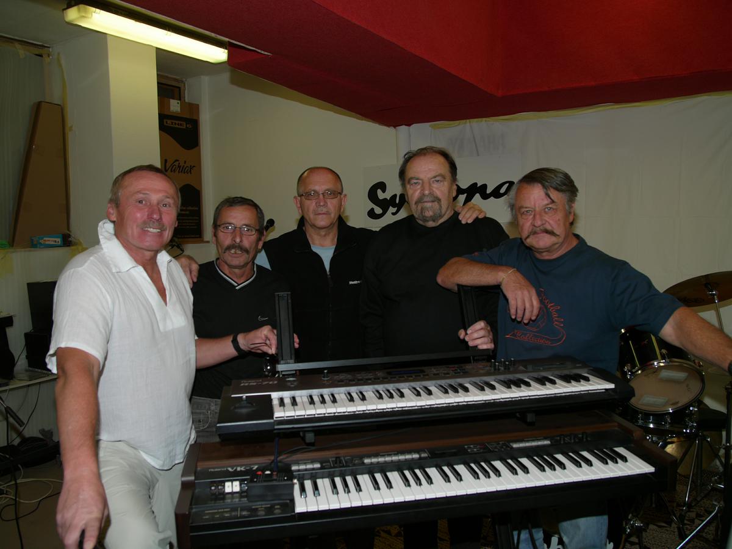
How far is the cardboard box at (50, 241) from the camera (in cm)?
373.1
